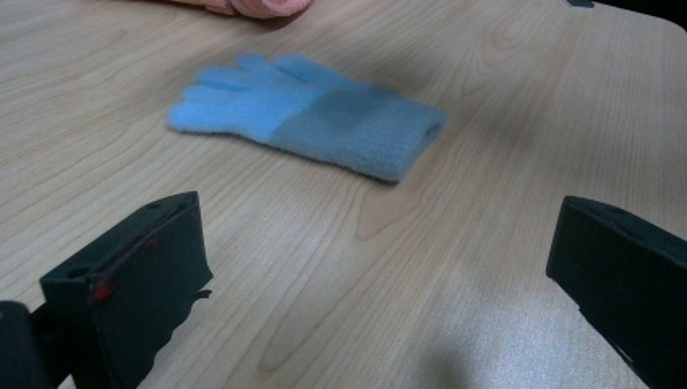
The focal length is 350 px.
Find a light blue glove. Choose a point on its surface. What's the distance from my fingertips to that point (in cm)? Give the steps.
Where the fingertips would meet: pixel (373, 218), depth ≈ 11.4 cm
Light blue glove: pixel (284, 102), depth ≈ 17.8 cm
Ahead = object depth − fingertip depth = 17.8 − 11.4 = 6.4 cm
Right of the fingertips ≈ -4.0 cm
Down from the fingertips ≈ -5.4 cm
Distance = √(ahead² + right² + down²) = √(6.4² + (-4.0)² + (-5.4)²) = 9.3 cm
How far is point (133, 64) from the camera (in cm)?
21.8
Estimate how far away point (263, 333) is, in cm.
11.6
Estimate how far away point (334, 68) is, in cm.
22.8
